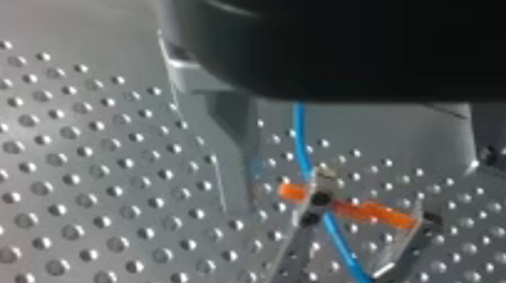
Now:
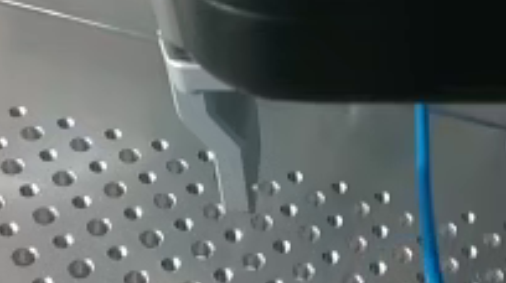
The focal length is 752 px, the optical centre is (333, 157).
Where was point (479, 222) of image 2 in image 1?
[363, 156]
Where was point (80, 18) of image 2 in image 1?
out of view
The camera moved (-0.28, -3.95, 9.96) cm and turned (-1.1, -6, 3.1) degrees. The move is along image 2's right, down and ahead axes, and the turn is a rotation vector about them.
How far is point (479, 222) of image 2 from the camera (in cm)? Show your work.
In image 1: (363, 156)
Lens distortion: small
With the camera's turn undone = (363, 156) rotated by (1.1, 6, -3.1) degrees = (442, 138)
Parallax in y = 138 − 222 = -84 px
Pixels from centre = 138 − 157 = -19 px
Depth = (focal length × move down − pixels from centre × move ahead) ÷ parallax = (752 × (-3.95) − (-19) × 9.96) ÷ (-84) = (-2970.4 − (-189.24)) ÷ (-84) = -2781.16 ÷ (-84) = 33.1 cm
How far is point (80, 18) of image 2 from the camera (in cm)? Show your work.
In image 1: out of view, so can't triangulate
Depth ≈ 37.1 cm
